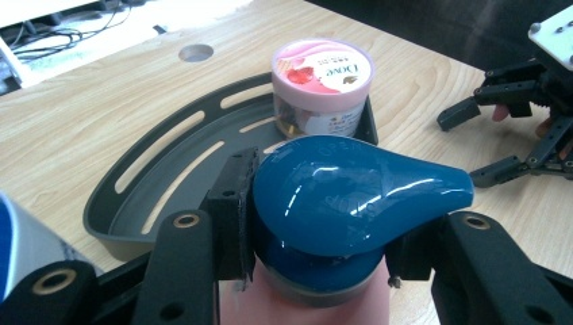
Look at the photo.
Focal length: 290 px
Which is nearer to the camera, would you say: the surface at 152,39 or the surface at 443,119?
surface at 443,119

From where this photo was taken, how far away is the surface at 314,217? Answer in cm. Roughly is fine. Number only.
7

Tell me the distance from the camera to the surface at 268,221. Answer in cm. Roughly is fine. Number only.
7

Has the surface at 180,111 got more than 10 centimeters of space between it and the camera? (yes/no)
Yes

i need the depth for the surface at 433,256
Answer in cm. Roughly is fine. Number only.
8

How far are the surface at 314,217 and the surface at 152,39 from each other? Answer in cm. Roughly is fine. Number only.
47

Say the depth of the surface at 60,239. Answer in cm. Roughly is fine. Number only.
11

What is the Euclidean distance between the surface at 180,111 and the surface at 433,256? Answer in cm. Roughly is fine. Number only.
26

